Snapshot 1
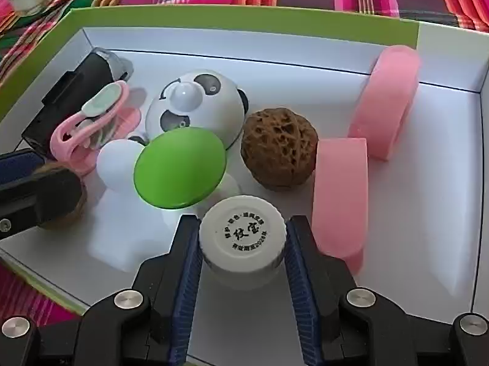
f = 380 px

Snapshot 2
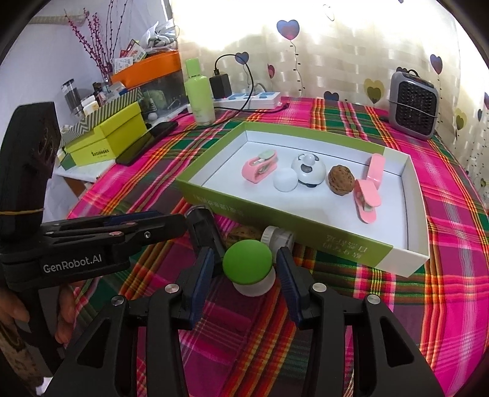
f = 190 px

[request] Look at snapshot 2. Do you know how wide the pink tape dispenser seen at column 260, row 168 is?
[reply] 2.6 cm.
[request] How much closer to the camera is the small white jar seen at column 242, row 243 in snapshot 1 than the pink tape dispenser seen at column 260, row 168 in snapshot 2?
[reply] 9.8 cm.
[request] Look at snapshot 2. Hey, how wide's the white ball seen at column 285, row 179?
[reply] 2.6 cm.
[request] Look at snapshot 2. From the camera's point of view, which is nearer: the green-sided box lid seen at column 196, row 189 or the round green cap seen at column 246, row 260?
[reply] The round green cap.
